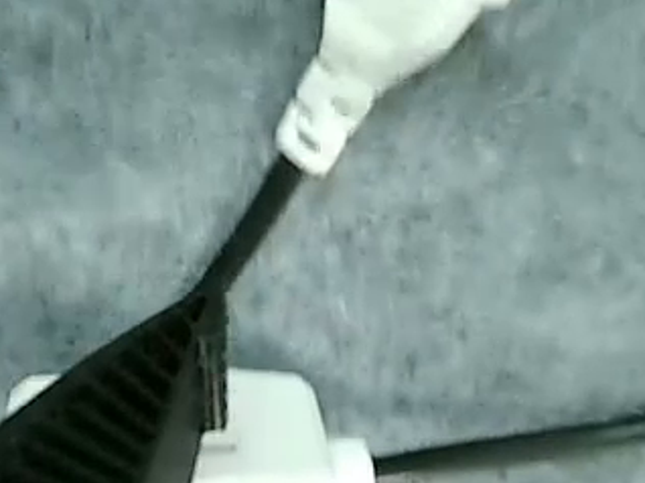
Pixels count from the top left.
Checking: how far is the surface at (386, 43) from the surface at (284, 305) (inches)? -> approximately 1.9 inches
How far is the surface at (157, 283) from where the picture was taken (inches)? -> approximately 5.8 inches
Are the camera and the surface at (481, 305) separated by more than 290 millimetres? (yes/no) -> no
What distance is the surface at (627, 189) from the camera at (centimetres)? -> approximately 14.4 centimetres
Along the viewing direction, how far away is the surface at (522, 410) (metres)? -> approximately 0.160 metres
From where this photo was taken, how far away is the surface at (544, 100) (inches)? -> approximately 5.4 inches
